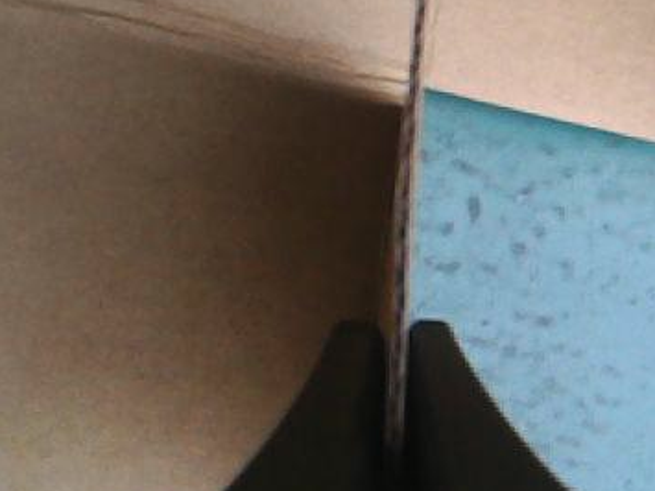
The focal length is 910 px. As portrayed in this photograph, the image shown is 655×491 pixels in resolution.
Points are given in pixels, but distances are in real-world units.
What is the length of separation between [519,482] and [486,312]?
0.436 ft

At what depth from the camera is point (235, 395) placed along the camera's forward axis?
191mm

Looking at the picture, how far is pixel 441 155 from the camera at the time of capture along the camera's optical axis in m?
0.202

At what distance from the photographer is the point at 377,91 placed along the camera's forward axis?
0.627ft

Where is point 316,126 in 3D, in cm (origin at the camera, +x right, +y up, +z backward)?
(-0.2, 2.5, -18.7)

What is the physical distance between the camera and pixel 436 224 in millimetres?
204

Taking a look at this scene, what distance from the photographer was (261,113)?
18.2cm

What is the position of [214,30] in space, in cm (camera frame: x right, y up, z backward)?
(-2.2, 4.2, -17.5)

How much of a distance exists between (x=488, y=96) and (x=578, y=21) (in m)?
0.031

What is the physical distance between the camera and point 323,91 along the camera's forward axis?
186mm

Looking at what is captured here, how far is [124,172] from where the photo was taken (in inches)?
6.83

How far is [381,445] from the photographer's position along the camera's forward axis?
102 millimetres

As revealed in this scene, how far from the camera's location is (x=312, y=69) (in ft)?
0.605

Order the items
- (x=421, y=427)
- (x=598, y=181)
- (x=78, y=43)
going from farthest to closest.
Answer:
(x=598, y=181), (x=78, y=43), (x=421, y=427)

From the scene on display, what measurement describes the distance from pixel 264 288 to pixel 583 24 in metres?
0.098

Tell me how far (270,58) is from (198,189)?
0.030m

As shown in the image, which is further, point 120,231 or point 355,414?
point 120,231

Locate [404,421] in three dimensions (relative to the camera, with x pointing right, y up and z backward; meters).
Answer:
(0.009, -0.019, -0.103)

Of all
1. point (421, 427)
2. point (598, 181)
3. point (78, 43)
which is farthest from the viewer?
point (598, 181)

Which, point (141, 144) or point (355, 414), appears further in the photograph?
point (141, 144)

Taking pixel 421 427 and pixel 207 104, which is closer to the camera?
pixel 421 427

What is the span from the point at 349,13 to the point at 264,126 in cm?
3.0

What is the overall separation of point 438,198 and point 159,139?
0.211 ft
